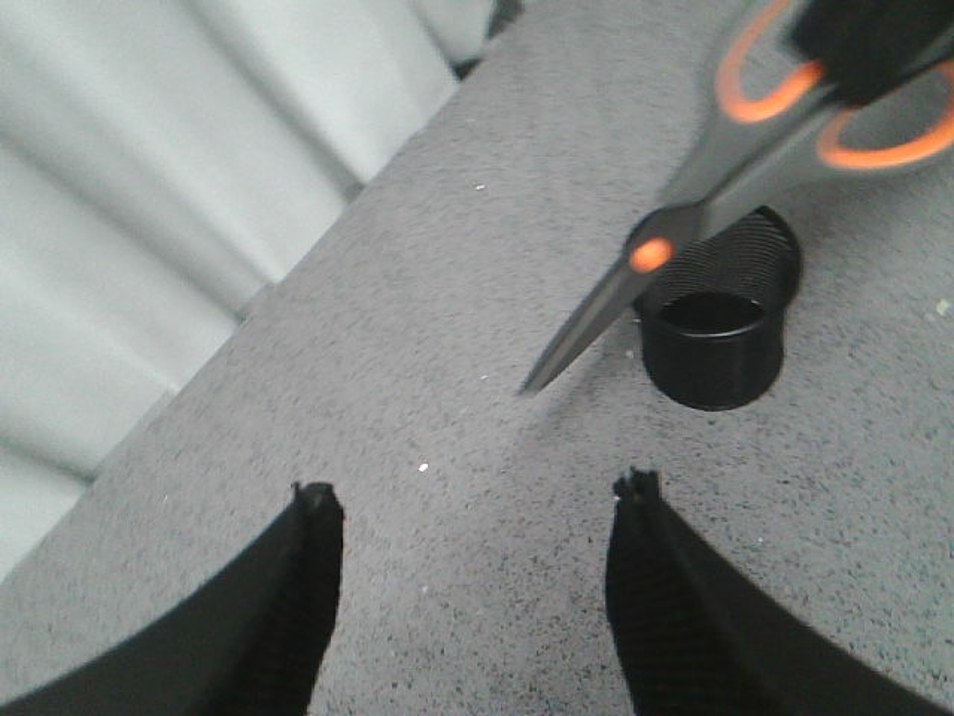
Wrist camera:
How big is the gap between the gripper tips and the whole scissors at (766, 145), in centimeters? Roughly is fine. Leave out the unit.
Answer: 17
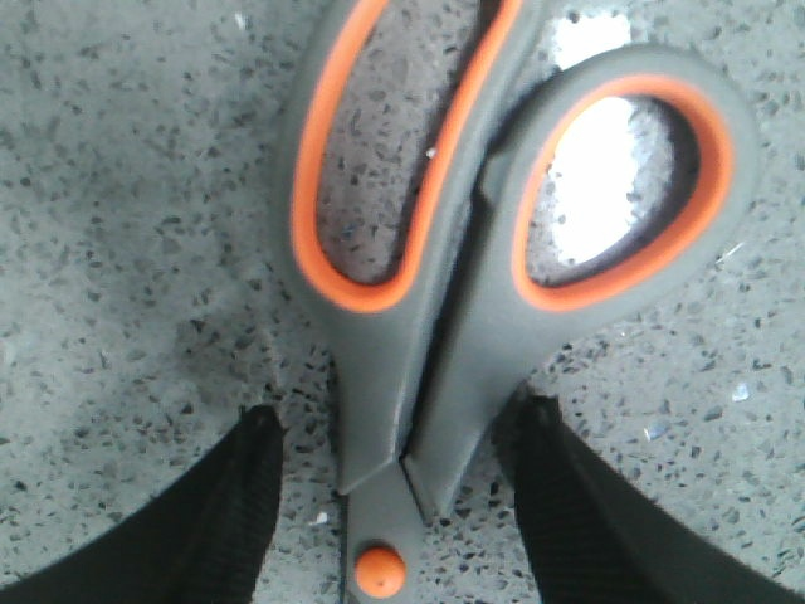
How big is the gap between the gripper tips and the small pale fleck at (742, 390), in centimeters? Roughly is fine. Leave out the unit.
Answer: 7
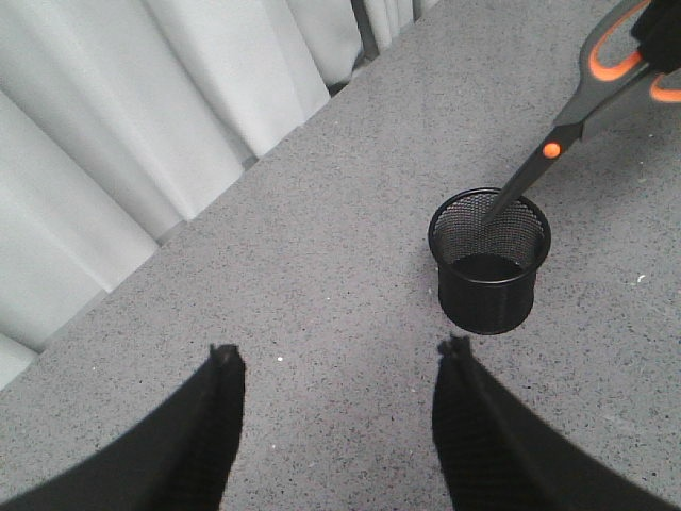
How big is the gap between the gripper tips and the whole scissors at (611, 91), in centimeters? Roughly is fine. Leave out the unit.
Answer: 26
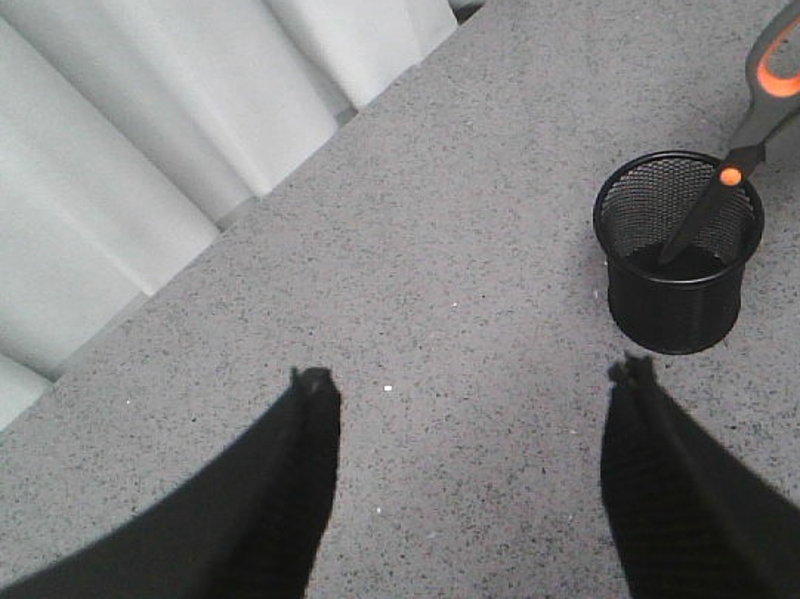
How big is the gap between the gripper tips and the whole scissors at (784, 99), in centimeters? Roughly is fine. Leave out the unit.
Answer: 26
